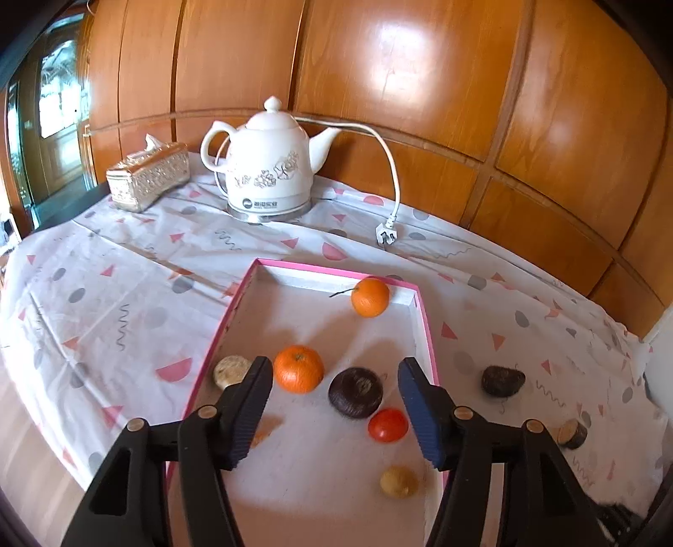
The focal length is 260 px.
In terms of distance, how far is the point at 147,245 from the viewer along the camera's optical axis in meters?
0.32

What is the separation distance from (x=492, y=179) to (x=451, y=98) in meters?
0.16

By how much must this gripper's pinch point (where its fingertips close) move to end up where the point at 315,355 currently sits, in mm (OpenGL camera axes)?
(-14, -13, -64)

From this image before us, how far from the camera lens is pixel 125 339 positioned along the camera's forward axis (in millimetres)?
206

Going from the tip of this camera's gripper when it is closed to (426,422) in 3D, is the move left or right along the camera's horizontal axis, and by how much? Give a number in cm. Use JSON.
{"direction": "right", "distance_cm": 3.2}

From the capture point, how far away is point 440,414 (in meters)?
0.07

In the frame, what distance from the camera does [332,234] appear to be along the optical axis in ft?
1.16

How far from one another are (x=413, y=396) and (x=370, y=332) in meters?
0.17

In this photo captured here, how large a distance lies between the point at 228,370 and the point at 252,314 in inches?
3.19

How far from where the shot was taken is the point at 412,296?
28.3 centimetres

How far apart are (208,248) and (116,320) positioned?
0.539ft

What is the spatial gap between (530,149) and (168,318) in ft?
1.93

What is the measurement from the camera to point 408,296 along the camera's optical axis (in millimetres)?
283

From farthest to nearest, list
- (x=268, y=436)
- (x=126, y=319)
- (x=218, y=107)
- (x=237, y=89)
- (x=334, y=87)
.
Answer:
(x=218, y=107)
(x=237, y=89)
(x=334, y=87)
(x=126, y=319)
(x=268, y=436)

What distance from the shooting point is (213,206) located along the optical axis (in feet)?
1.36

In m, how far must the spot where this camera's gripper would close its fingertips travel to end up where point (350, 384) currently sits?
0.07

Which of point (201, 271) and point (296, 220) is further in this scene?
point (296, 220)

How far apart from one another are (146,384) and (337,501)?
189mm

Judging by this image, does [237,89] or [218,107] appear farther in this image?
[218,107]

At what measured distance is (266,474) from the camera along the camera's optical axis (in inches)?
5.88

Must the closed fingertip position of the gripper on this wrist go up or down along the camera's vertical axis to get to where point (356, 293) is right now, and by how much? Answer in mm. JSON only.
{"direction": "up", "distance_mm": 34}

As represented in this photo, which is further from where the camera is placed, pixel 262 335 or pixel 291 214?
pixel 291 214

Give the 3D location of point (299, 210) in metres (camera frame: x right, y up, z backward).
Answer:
(-0.057, 0.140, -0.418)

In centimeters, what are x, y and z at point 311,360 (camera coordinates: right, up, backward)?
(-1.7, -5.0, -18.9)

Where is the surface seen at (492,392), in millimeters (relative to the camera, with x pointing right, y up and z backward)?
(164, -102, -216)

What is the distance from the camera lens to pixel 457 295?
32.9 cm

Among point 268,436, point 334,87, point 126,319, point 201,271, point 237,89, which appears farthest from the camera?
point 237,89
